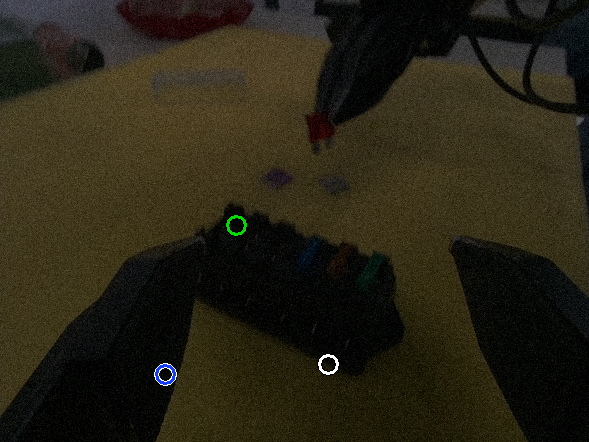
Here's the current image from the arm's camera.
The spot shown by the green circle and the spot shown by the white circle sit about 7.7 cm from each other.
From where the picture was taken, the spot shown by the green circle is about 17.8 cm away.
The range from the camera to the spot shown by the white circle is 16.1 cm.
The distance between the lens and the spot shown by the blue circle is 7.4 cm.
